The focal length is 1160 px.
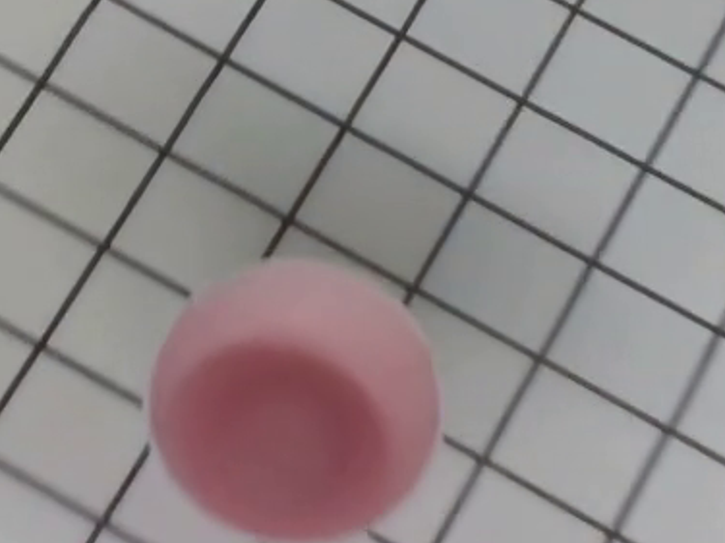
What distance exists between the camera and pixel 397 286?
39.0 cm

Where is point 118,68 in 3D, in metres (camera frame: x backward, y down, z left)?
(-0.395, -0.069, 0.083)

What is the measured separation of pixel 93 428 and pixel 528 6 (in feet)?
0.688

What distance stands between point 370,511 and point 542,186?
0.151m

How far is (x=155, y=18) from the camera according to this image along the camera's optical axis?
0.401 m

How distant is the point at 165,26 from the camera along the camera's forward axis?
0.401 m

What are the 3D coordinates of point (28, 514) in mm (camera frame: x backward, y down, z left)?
(-356, 76, 105)

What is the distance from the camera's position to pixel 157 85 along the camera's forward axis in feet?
1.298

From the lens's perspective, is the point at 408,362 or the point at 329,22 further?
the point at 329,22

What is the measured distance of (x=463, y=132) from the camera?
407 mm

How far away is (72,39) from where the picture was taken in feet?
1.298

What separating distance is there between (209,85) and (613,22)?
0.472 feet

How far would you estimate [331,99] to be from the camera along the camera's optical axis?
0.403 metres

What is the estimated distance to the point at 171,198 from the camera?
38.7 centimetres

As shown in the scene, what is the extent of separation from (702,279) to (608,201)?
0.135ft

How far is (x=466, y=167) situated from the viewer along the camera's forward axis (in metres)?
0.404

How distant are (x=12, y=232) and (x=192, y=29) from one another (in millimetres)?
94

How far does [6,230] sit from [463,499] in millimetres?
173

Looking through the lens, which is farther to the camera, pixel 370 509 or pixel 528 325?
pixel 528 325

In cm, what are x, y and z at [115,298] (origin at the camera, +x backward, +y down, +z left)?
(-37.6, 0.9, 8.1)
